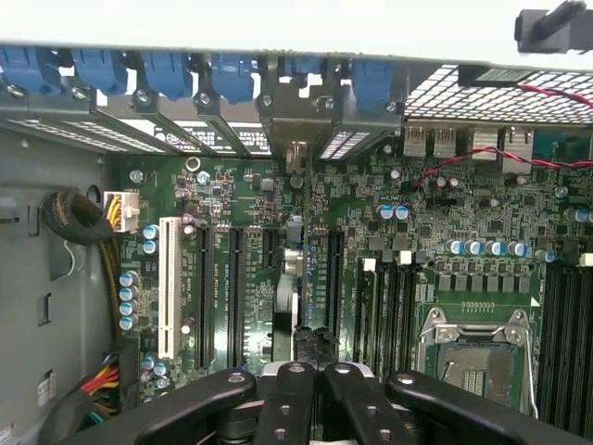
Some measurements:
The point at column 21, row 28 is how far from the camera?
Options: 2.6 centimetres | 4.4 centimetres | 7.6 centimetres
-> 7.6 centimetres
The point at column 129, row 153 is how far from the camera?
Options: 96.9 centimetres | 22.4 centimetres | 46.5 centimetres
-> 22.4 centimetres
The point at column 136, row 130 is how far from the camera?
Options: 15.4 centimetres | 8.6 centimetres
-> 15.4 centimetres
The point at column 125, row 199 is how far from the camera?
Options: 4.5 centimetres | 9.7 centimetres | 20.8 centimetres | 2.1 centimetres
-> 20.8 centimetres
